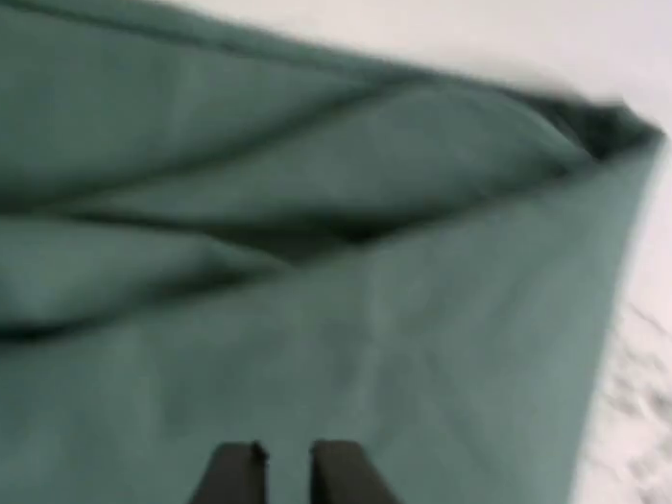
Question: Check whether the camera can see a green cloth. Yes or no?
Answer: yes

